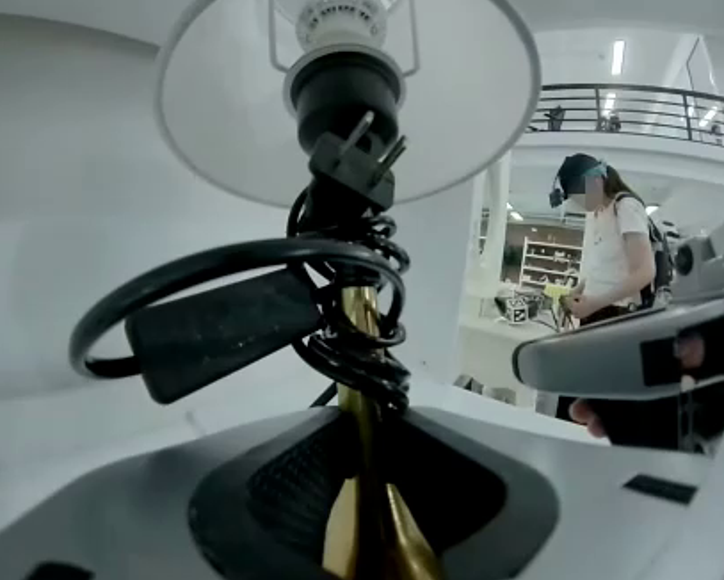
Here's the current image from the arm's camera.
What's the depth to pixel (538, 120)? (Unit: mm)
From where the picture was taken, pixel (538, 120) is about 3328 millimeters away.
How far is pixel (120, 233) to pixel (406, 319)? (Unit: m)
Taking depth into account, pixel (120, 233) and pixel (406, 319) are 0.522 meters apart.
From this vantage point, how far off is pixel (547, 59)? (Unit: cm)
The depth of pixel (547, 59) is 316.4 centimeters.
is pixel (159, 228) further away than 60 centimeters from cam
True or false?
false
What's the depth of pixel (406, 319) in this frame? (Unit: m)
The depth of pixel (406, 319) is 0.577 meters.
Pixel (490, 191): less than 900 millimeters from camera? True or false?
false
